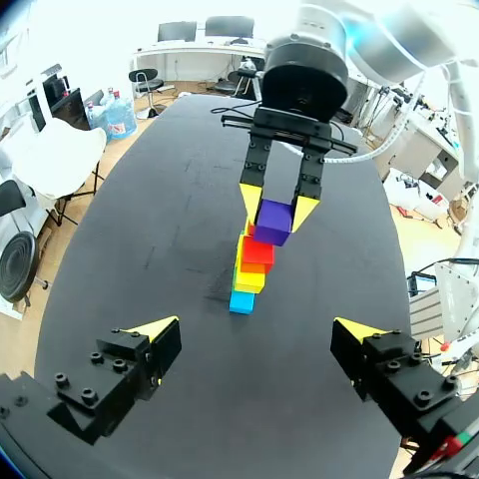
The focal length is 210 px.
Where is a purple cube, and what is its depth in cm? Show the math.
Position in the image: (272, 229)
Edges: (269, 244), (278, 203)
Apparent size = √((278 - 269)² + (244 - 203)²) = 42 px
Real size ≈ 3.9 cm
Distance from the camera = focal length · real size / apparent size = 210 · 3.9 / 42 = 19.5 cm
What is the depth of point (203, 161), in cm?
42.8
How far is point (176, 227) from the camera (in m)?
0.341
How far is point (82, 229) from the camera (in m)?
0.302
